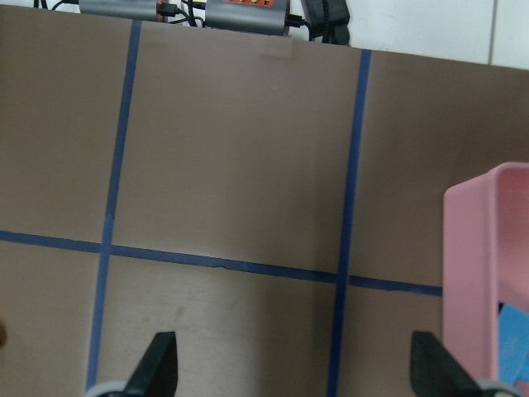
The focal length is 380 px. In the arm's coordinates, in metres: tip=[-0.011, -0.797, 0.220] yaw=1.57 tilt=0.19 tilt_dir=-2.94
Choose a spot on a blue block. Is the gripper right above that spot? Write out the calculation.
Blue block: pixel (513, 318)
Spot straight below the gripper: (290, 272)
Offset right in the picture ≈ 0.217 m
Offset up in the picture ≈ -0.049 m
Picture right, in the arm's axes = (cos(yaw), sin(yaw)) = (cos(1.57), sin(1.57)) = (0.001, 1.000)
Picture up, in the arm's axes = (-sin(yaw), cos(yaw)) = (-1.000, 0.001)
Move = offset right · picture right + offset up · picture up = 0.217 · (0.001, 1.000) + (-0.049) · (-1.000, 0.001) = (0.049, 0.217) m
New position = tip + move = (-0.011, -0.797) + (0.049, 0.217) = (0.038, -0.580) m
Length of the move = √(0.049² + 0.217²) = 0.222 m
Lined up (within 0.02 m)? 0.222 ≥ 0.02, so no
